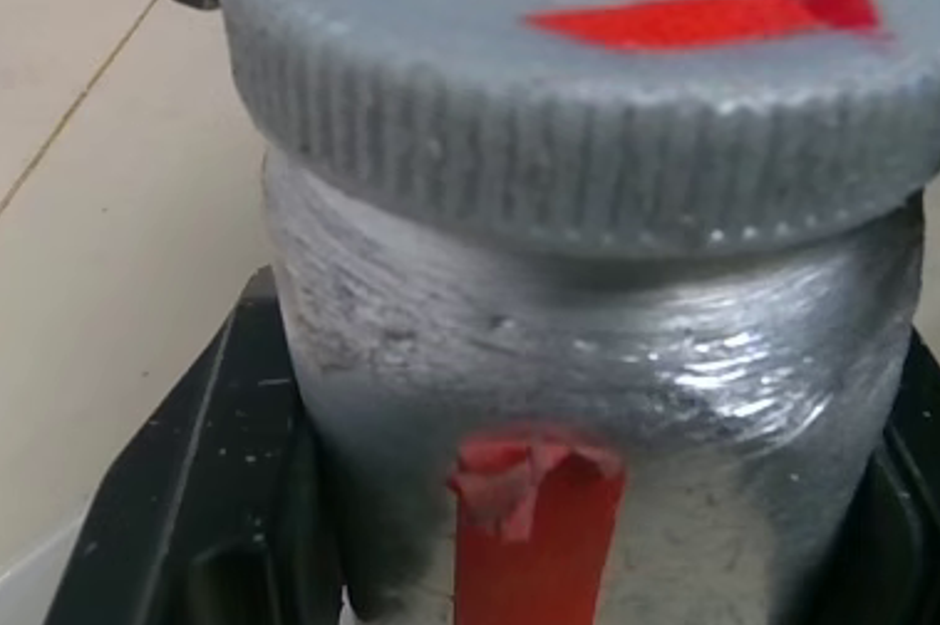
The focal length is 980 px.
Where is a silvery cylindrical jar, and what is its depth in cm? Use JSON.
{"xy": [581, 499], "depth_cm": 5.7}
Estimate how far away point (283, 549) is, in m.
0.06
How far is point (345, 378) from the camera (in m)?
0.06
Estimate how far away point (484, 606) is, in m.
0.07
